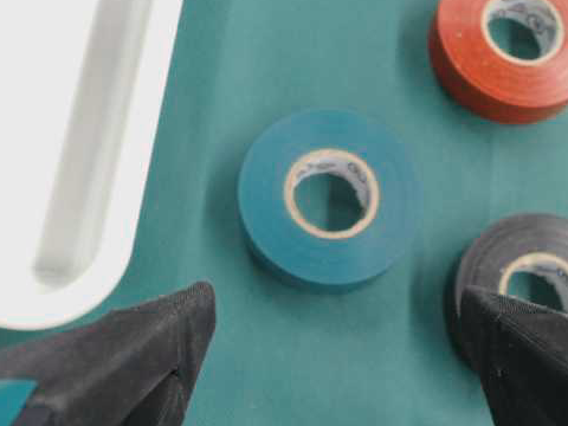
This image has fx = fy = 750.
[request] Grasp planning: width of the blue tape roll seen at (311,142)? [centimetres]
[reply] That'd be about 6.9 centimetres.
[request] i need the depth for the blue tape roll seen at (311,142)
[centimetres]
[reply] The camera is 29.5 centimetres from the blue tape roll seen at (311,142).
